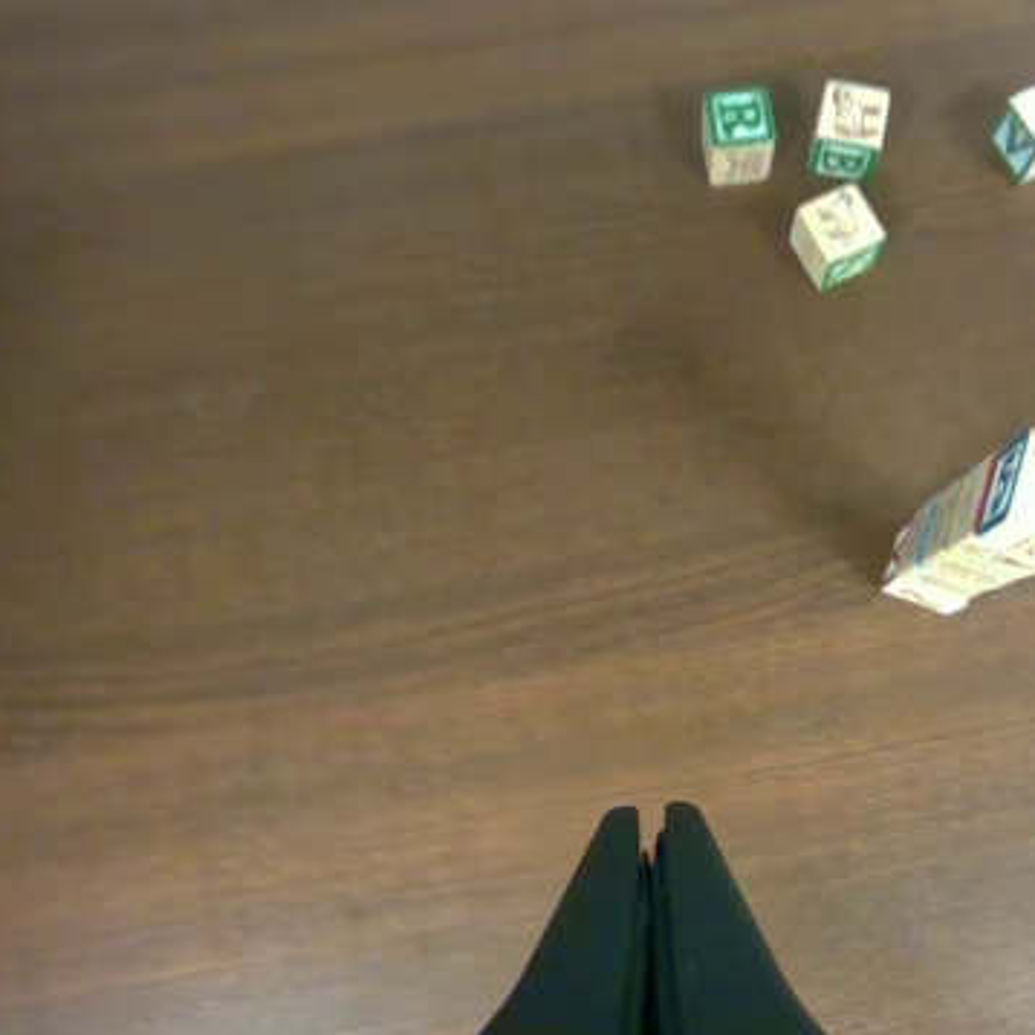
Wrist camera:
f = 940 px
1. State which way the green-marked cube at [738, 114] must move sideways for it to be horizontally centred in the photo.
Left.
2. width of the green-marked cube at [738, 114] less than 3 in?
Yep.
